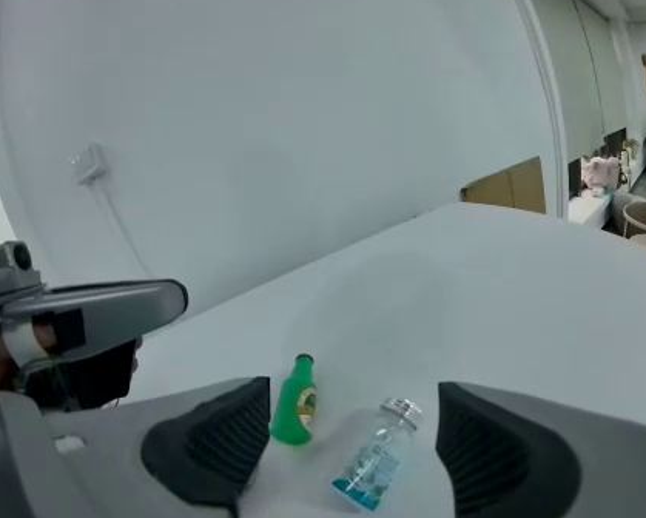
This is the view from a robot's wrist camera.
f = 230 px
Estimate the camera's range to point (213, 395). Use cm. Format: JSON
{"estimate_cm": 6.7}
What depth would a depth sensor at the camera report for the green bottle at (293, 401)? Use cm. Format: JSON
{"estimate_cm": 18.4}
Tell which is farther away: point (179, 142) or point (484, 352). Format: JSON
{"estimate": "point (179, 142)"}
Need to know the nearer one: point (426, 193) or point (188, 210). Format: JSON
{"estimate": "point (188, 210)"}
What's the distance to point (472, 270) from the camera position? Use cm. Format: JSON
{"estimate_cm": 29.1}
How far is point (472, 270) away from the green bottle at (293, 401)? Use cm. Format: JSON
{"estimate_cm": 28.5}
